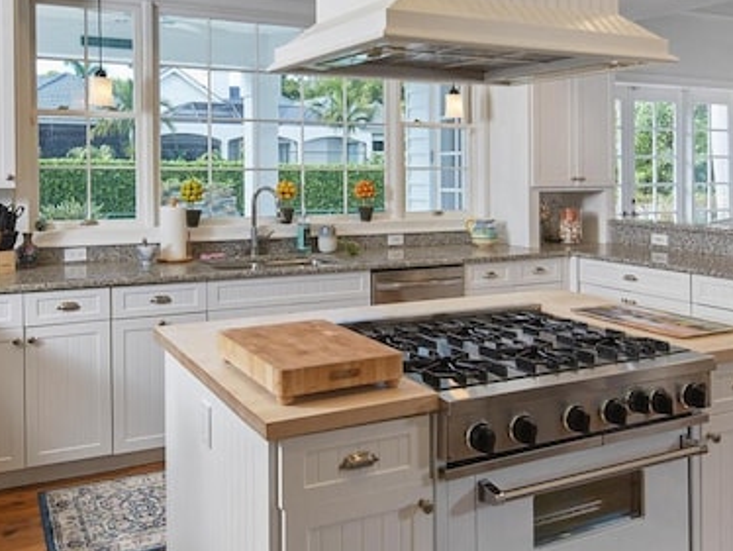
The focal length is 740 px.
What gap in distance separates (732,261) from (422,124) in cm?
203

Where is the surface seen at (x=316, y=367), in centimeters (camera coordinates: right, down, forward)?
(-11, 20, 162)

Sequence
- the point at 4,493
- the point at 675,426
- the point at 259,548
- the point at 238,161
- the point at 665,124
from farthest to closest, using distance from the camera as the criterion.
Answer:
the point at 665,124
the point at 238,161
the point at 4,493
the point at 675,426
the point at 259,548

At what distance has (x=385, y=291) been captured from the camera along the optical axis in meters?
4.04

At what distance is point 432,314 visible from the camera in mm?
2514

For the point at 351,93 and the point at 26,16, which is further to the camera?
the point at 351,93

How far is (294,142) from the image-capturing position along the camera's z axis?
4.60 metres

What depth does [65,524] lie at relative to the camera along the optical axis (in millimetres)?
2950

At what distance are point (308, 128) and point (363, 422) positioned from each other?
3.29m

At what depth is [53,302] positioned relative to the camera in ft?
10.5

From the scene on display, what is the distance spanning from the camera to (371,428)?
5.40 ft

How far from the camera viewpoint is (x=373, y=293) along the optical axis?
158 inches

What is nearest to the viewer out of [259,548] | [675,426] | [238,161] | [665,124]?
[259,548]

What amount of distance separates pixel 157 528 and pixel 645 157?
491 centimetres

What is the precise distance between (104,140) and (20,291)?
1.22 m

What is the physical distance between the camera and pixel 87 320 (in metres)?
3.29

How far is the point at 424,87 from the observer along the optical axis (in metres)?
5.06

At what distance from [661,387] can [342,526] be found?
928 mm

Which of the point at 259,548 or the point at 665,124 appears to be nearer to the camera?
the point at 259,548

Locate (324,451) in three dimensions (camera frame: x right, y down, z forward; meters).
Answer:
(-0.09, 0.37, 1.59)

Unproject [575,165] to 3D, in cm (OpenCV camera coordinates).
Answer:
(138, -74, 504)

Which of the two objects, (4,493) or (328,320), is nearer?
(328,320)

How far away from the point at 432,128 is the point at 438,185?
1.29 feet
